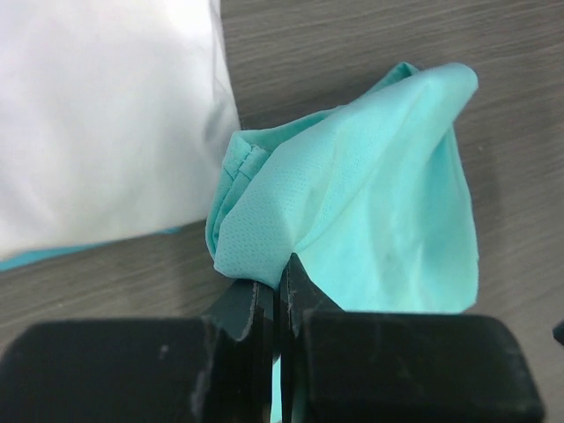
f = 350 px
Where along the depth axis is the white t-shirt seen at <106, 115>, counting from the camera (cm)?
I'd say 16.6 cm.
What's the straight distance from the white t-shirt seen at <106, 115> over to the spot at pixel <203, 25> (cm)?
My estimate is 7.1 cm.
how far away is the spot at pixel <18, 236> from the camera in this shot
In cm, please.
It's 15.8 cm away.
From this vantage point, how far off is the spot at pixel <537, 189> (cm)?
Depth: 30.6 cm.
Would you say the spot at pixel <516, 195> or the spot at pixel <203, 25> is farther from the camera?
Farther: the spot at pixel <516, 195>
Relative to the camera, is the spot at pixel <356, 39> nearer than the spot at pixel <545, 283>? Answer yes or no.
yes
